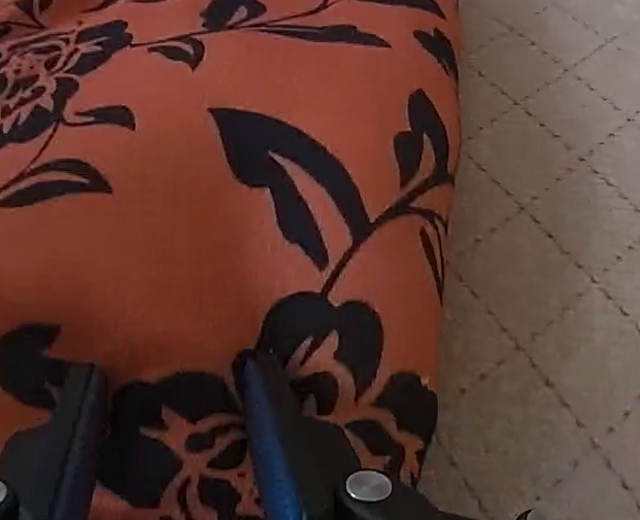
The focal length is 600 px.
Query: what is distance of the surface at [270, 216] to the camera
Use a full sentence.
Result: The surface at [270, 216] has a depth from the camera of 123 mm.
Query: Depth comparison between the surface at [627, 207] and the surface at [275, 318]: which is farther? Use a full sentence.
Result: Depth comparison of the surface at [627, 207] and the surface at [275, 318]: the farther is the surface at [627, 207].
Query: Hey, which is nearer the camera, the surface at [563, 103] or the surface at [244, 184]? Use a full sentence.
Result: Of the two, the surface at [563, 103] and the surface at [244, 184], the one nearest the camera is the surface at [244, 184].
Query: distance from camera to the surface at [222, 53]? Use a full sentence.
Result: The surface at [222, 53] appears at a camera distance of 147 mm.
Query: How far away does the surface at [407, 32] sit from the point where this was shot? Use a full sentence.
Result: Relative to the camera, the surface at [407, 32] sits at a depth of 159 mm.
